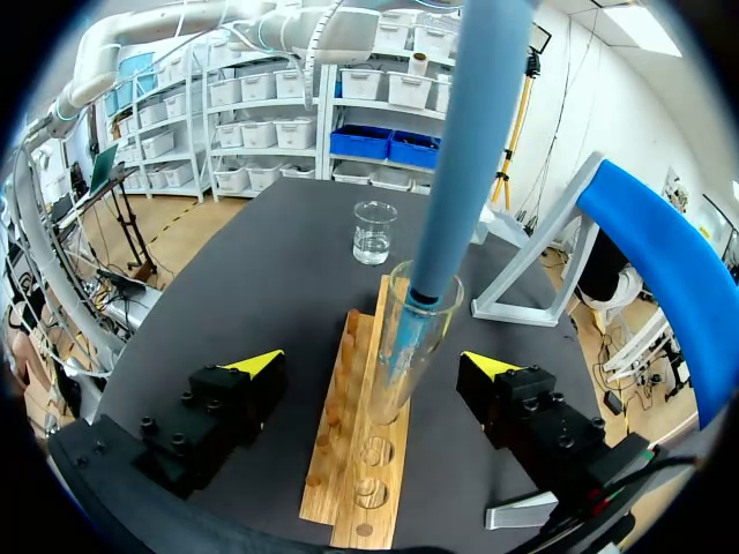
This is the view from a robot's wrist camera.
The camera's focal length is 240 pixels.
From the lens, point column 325, row 245 is about 0.41 m away.
Going straight from point column 247, row 223 to point column 540, row 217 covers 2.79 m.
From point column 514, row 203 to point column 387, row 74 it is 1.74 m.
The straight-line distance between point column 208, row 142 and point column 325, row 245 is 2.22 m.
The difference in camera distance, point column 514, row 203 minus point column 208, row 142, is 0.52 m.
